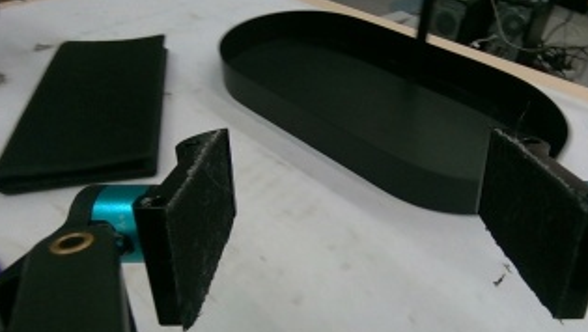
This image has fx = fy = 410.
What depth would a depth sensor at the camera report for the black oval tray at [340, 146]?
=> About 26.7 cm.
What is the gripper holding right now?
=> Nothing, it's empty.
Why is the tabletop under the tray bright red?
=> The tabletop isn't red; it is white or light grey with some dark marks.
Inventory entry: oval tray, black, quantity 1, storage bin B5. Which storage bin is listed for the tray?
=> Bin B5
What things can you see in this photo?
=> A black tray with rounded ends, a flat black rectangular item, and gripper fingers are in view over a white surface, with some cables and equipment in the background.
